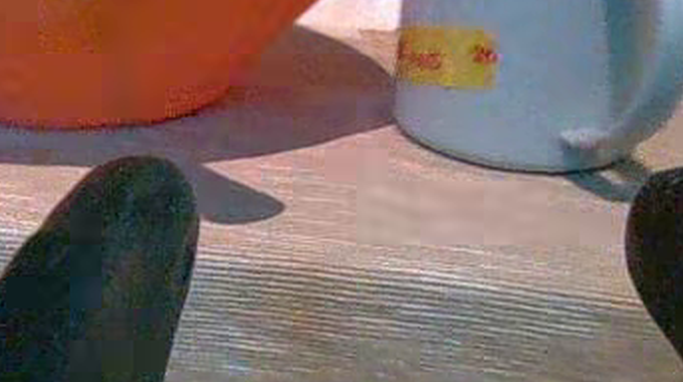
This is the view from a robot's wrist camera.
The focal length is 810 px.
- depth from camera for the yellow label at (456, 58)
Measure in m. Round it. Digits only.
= 0.22
